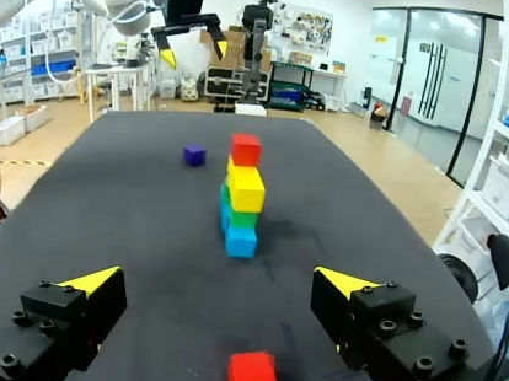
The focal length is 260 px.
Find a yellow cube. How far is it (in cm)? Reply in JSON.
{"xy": [246, 186], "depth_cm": 27.6}
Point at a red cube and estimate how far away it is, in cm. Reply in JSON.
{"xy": [251, 370], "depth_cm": 15.6}
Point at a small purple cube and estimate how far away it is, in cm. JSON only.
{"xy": [193, 153], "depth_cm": 47.5}
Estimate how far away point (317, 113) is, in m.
3.935
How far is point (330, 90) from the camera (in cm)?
433.9
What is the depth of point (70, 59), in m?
3.512
